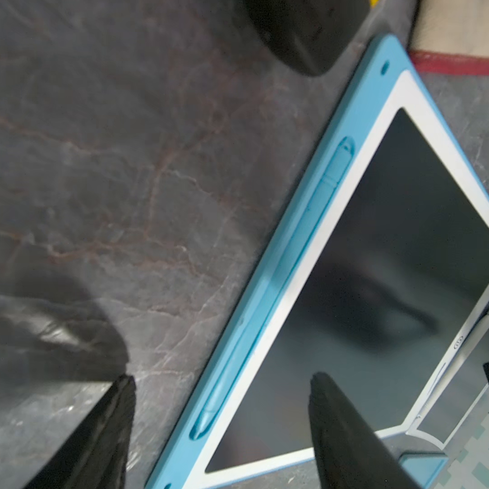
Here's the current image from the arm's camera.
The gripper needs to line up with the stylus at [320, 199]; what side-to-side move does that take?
Right: 3.6 centimeters
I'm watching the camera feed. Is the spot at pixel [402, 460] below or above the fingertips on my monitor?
Below
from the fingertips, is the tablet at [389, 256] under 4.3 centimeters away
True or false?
False
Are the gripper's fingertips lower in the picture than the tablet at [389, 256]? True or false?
True
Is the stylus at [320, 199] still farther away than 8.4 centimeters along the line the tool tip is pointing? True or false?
False
